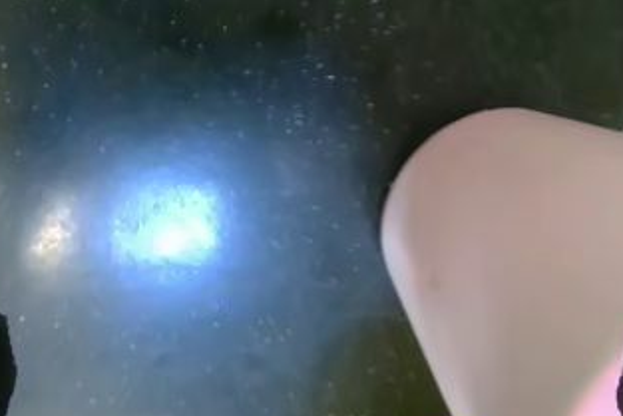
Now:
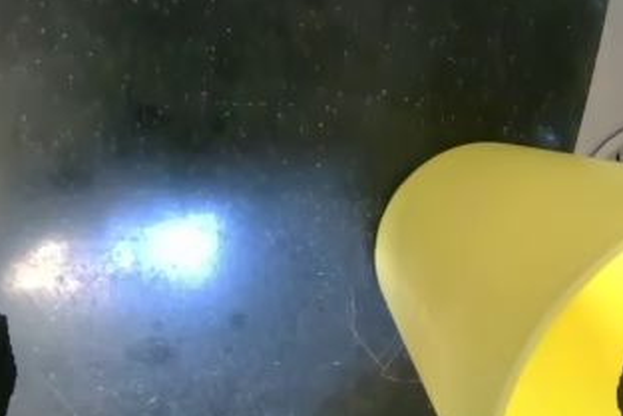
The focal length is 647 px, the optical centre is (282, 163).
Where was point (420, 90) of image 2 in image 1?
[363, 409]
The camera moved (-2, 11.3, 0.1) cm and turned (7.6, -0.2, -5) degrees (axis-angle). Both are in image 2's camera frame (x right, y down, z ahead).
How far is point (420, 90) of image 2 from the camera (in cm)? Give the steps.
In image 1: (363, 409)
Lens distortion: small
With the camera's turn undone = (363, 409) rotated by (-7.6, 0.2, 5) degrees = (343, 520)
Shift in y = 520 − 90 = 430 px
Pixels from centre = 520 − 163 = 357 px
Depth = (focal length × move down − pixels from centre × move ahead) / shift = (647 × 11.3 − 357 × 0.1) / 430 = (7311.1 − 35.7) / 430 = 7275.4 / 430 = 16.9 cm
